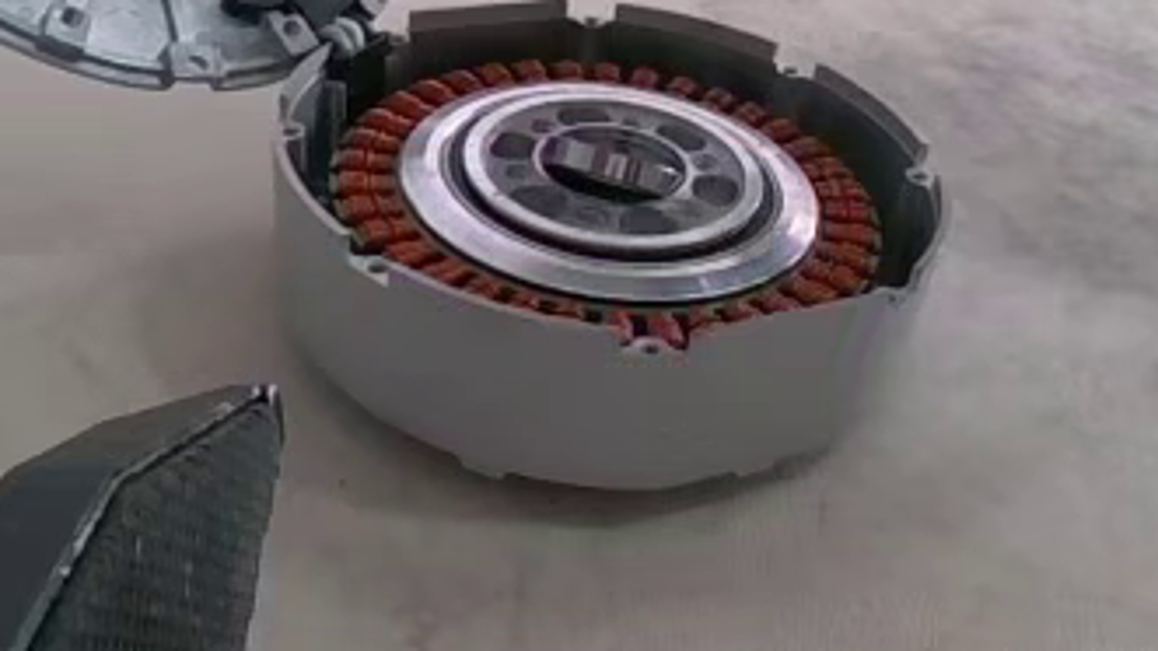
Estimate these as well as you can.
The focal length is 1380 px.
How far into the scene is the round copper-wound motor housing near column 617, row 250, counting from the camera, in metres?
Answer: approx. 0.168 metres
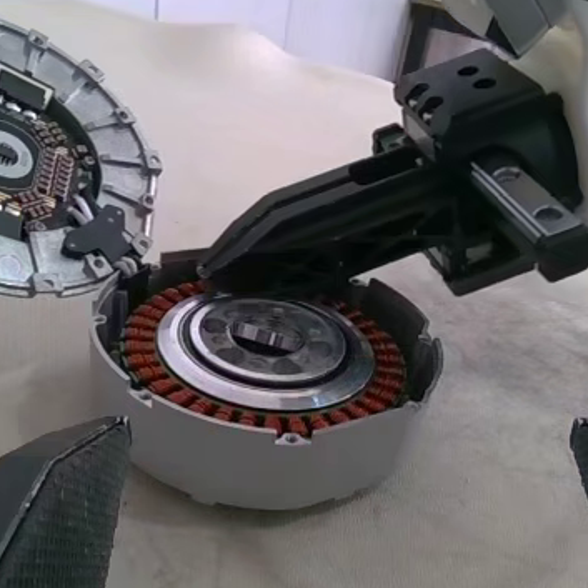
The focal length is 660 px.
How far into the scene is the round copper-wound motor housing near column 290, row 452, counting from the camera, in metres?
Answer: approx. 0.151 metres
